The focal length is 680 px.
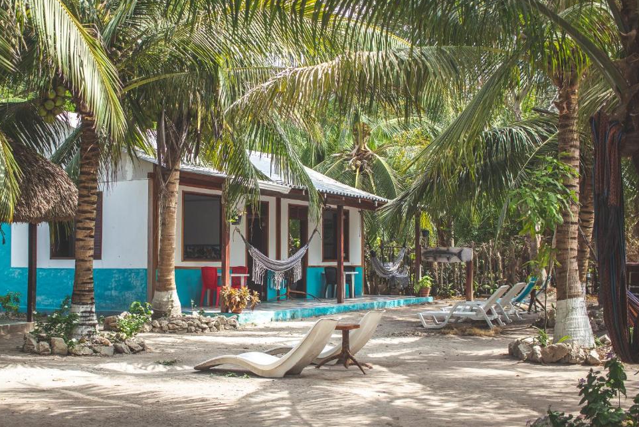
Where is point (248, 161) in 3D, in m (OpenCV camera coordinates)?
(-1.19, -0.87, 11.35)

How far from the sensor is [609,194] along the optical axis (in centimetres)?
439

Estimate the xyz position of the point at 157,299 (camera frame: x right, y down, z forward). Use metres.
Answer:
(-2.77, 1.47, 11.67)

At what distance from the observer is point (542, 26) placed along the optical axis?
17.4ft

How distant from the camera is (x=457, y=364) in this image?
8.27 meters

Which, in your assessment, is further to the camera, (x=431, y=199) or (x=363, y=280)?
(x=363, y=280)

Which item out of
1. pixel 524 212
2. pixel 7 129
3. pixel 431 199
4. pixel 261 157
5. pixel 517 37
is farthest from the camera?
pixel 261 157

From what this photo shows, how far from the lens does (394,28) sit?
219 inches

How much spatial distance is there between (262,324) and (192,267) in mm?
2246

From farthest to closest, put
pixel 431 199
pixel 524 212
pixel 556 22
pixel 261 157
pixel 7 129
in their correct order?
pixel 261 157
pixel 431 199
pixel 7 129
pixel 524 212
pixel 556 22

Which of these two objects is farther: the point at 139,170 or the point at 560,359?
the point at 139,170

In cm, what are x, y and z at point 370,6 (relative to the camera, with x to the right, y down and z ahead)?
(32, -131, 433)

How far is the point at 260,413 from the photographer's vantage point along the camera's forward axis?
5531mm

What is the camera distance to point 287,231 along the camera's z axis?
16.6 m

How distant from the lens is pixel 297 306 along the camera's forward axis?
14662 mm

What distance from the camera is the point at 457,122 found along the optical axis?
6.85 metres

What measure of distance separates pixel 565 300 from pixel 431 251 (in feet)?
29.5

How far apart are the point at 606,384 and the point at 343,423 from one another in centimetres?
192

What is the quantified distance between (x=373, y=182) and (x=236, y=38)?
15733 mm

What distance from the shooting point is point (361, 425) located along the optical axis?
5.11 m

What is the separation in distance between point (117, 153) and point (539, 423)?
6740 mm

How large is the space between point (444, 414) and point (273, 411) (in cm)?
138

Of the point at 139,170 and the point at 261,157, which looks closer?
the point at 139,170
